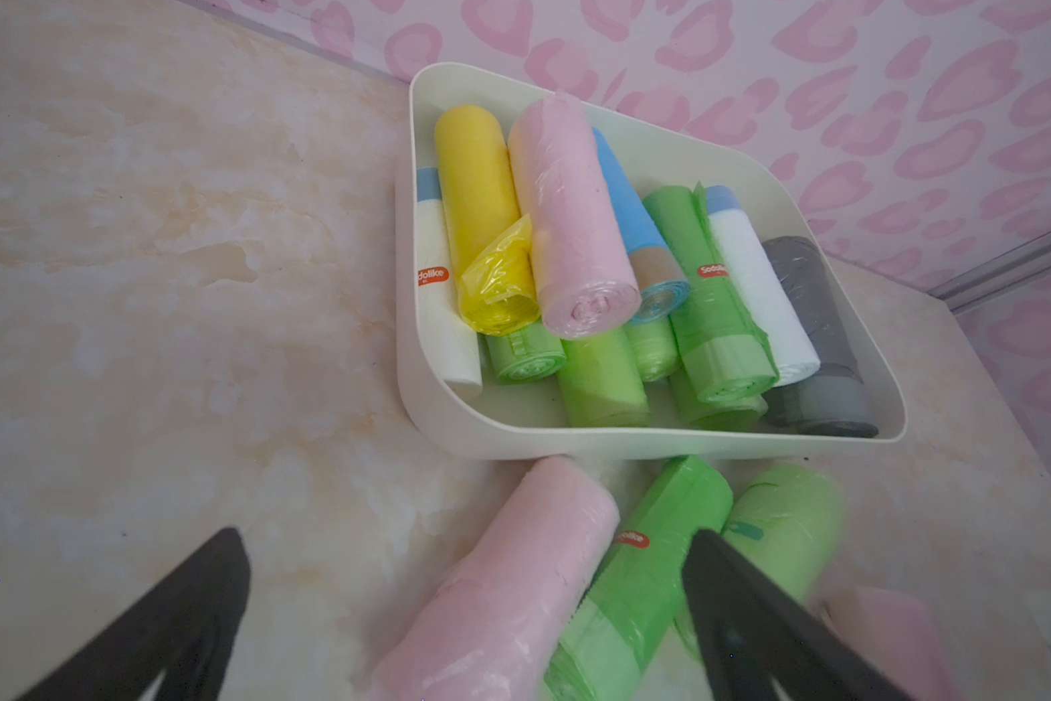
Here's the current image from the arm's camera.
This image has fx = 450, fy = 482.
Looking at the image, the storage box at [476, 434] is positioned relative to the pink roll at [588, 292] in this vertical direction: down.
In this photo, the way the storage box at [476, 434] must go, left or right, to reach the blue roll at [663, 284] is right.
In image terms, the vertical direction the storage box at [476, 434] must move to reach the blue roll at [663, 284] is up.
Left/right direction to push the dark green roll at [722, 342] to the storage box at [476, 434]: left.
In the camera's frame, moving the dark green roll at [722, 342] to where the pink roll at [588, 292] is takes 10.1 cm to the left, 2.8 cm up and 6.7 cm back.
